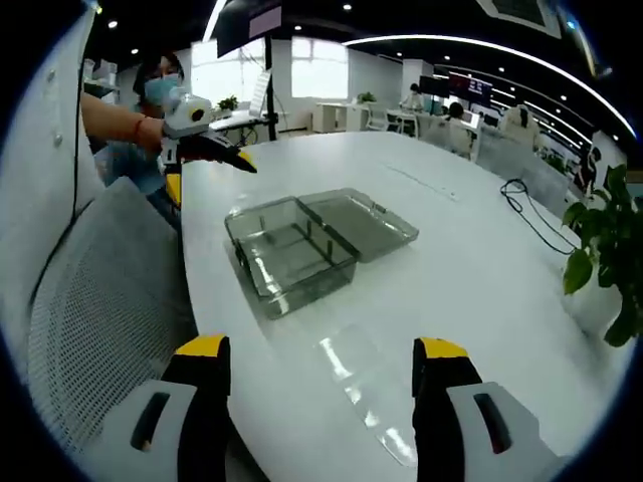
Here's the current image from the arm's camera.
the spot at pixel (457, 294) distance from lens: 0.234 m
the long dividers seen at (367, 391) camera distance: 0.154 m
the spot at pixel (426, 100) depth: 2.791 m
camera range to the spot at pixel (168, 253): 0.273 m
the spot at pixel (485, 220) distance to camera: 0.384 m
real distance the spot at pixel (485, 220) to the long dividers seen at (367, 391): 0.451 m
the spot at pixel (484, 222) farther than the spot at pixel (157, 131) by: 0.130 m
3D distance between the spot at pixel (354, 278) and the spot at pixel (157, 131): 0.409 m
